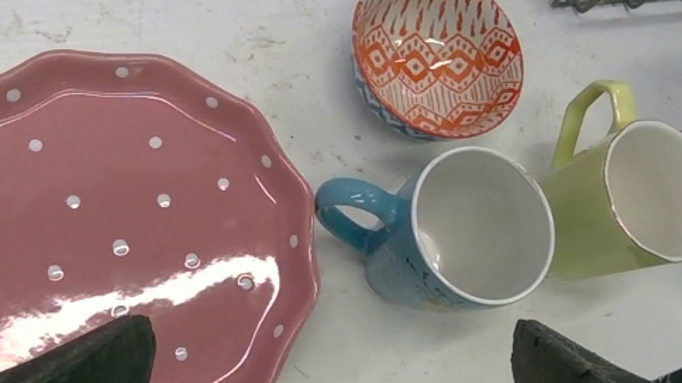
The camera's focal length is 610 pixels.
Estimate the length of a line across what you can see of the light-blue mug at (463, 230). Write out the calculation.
Actual size ≈ 10.3 cm
Opposite edges: (364, 255), (548, 209)
Size in the image = sqrt((548 - 364)^2 + (255 - 209)^2) = 190 px
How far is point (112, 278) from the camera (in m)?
0.29
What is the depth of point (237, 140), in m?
0.32
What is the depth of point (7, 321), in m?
0.27
